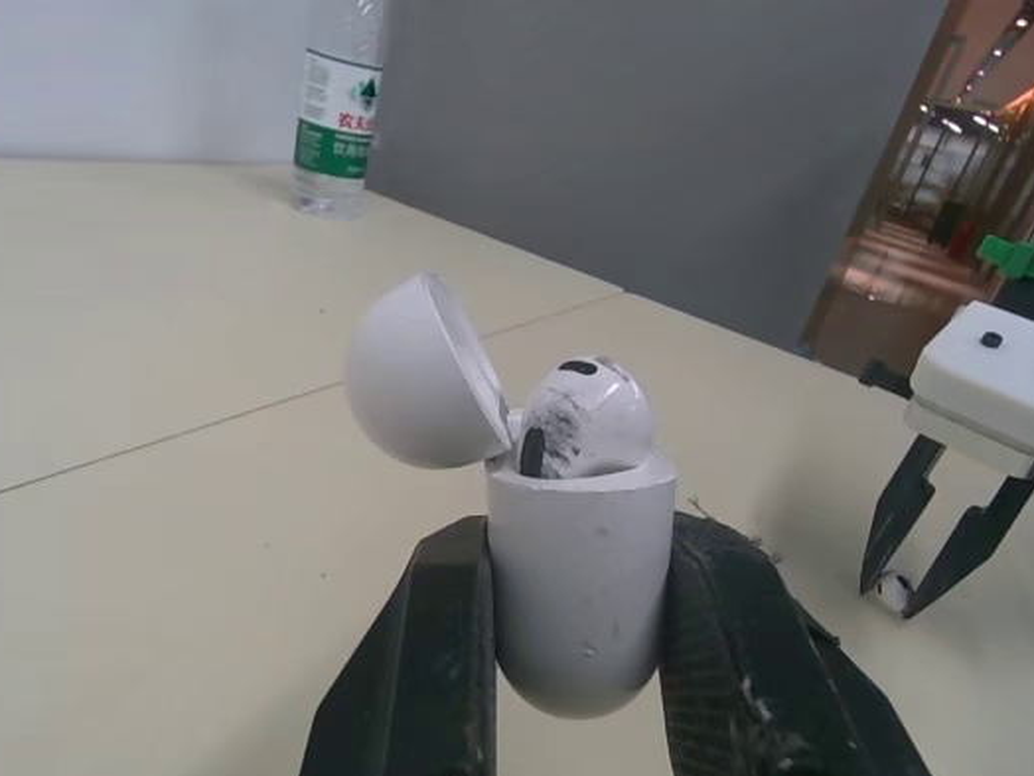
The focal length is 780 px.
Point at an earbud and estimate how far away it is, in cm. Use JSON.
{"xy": [585, 415], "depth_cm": 7.9}
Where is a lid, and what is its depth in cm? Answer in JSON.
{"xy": [419, 380], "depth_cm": 7.9}
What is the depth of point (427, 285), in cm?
8.0
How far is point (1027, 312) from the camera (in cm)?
26.6
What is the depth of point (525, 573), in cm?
8.0
